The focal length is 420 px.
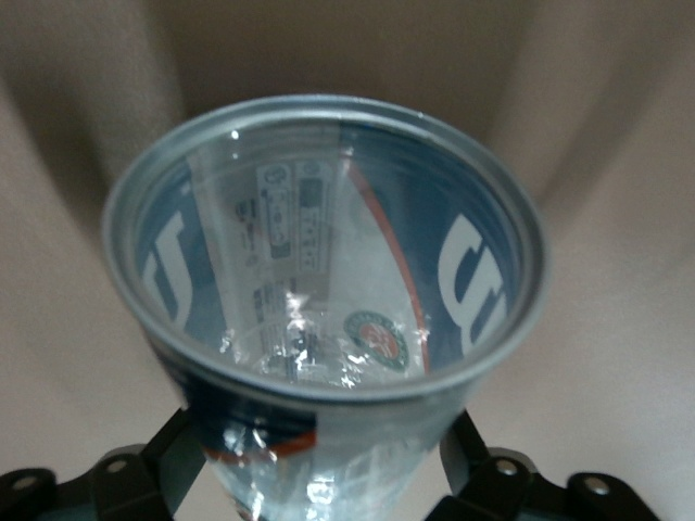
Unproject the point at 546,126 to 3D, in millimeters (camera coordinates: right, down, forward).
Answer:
(52, -37, 111)

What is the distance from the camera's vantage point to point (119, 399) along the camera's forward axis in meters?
0.208

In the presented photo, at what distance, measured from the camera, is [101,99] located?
0.311 feet

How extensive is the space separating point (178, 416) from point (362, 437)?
0.205ft

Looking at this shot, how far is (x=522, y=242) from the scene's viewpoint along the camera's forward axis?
0.454ft

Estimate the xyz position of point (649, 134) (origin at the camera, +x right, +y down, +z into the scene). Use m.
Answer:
(0.082, -0.036, 0.115)

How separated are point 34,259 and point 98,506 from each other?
8.1cm

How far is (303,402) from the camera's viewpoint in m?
0.096

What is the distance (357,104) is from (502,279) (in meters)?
0.075

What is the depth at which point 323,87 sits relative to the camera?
0.100 m

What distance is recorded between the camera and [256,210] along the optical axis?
124mm

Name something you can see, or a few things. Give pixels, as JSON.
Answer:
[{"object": "open clear can", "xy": [325, 272]}]

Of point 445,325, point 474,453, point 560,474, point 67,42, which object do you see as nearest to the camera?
point 67,42

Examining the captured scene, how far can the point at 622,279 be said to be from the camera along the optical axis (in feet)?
0.548

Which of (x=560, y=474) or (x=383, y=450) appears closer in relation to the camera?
(x=383, y=450)

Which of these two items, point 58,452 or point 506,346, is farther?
point 58,452

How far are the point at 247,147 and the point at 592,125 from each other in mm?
92

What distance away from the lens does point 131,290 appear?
0.359 ft
